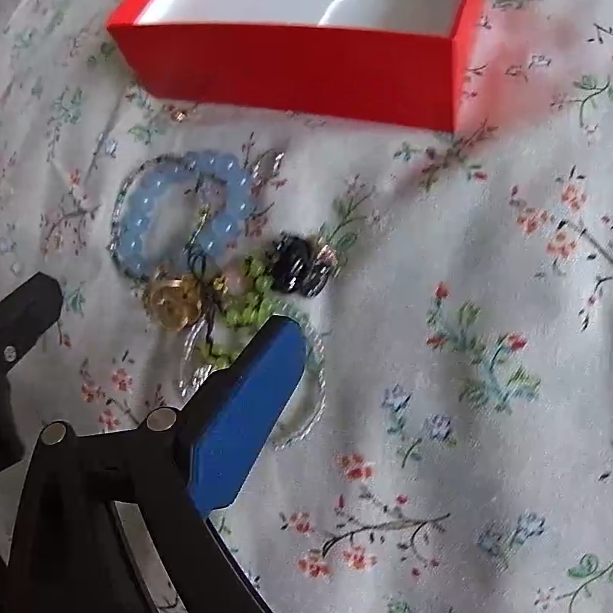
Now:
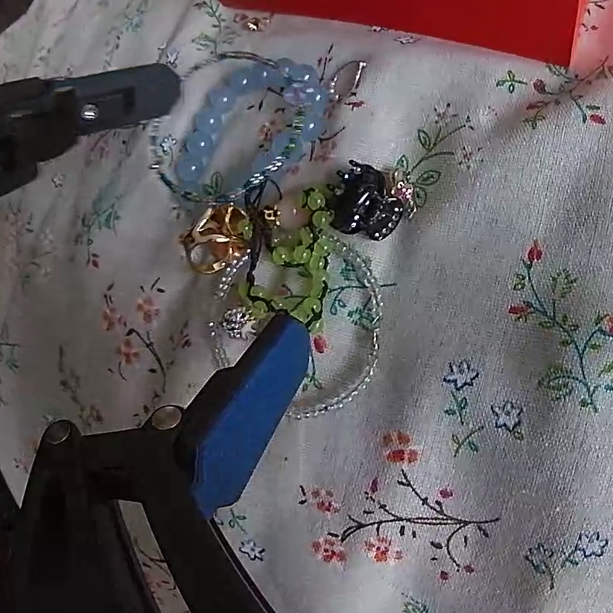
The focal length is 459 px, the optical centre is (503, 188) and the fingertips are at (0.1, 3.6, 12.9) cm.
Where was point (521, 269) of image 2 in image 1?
[432, 306]
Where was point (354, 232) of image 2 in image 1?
[291, 292]
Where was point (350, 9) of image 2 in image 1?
[265, 97]
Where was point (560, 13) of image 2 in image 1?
[440, 91]
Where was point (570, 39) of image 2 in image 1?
[452, 110]
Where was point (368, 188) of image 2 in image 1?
[299, 254]
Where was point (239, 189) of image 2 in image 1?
[188, 266]
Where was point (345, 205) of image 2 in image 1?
[281, 271]
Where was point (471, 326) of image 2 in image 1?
[399, 358]
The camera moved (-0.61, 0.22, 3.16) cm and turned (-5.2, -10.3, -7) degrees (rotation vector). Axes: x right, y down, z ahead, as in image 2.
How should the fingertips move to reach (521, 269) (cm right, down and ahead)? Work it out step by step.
In image 1: (432, 306)
Lens distortion: too large to triangulate
Depth ≈ 14.0 cm
Right of the camera = (x - centre x) × depth / focal length = (521 - 503) × 14.0 / 459 = 0.5 cm
Down from the camera = (y - centre y) × depth / focal length = (269 - 188) × 14.0 / 459 = 2.5 cm
From the fingertips = (right, down, depth) - fingertips = (0.5, 2.5, 14.0) - (0.1, 3.6, 12.9) = (0.4, -1.1, 1.1) cm
Between the fingers? maybe
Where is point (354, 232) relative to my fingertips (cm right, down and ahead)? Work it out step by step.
In image 1: (291, 292)
Lens distortion: too large to triangulate
Depth ≈ 14.4 cm
Right of the camera ≈ -4.9 cm
Down from the camera ≈ 1.4 cm
From the fingertips = (right, down, depth) - fingertips = (-4.9, 1.4, 14.4) - (0.1, 3.6, 12.9) = (-5.0, -2.2, 1.5) cm
Between the fingers? no
